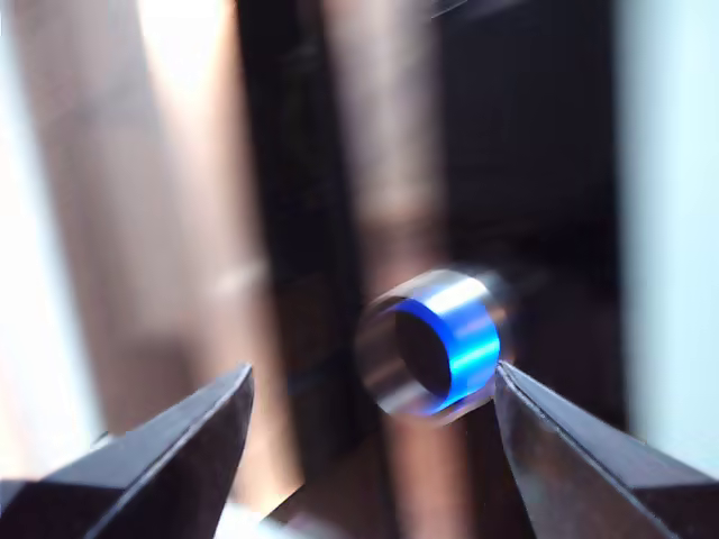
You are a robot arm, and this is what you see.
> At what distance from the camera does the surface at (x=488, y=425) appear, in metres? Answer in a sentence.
The camera is separated from the surface at (x=488, y=425) by 0.201 meters.
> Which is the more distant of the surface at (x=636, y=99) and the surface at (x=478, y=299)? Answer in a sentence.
Of the surface at (x=636, y=99) and the surface at (x=478, y=299), the more distant from the viewpoint is the surface at (x=478, y=299).
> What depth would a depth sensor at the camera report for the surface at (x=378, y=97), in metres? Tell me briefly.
The camera depth at the surface at (x=378, y=97) is 0.191 meters.
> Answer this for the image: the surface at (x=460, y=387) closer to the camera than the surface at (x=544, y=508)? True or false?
False.
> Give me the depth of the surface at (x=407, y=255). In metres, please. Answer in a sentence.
Seen from the camera, the surface at (x=407, y=255) lies at a depth of 0.204 meters.
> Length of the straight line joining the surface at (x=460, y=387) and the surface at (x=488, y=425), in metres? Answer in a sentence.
Measured in 3D, the distance from the surface at (x=460, y=387) to the surface at (x=488, y=425) is 0.024 meters.
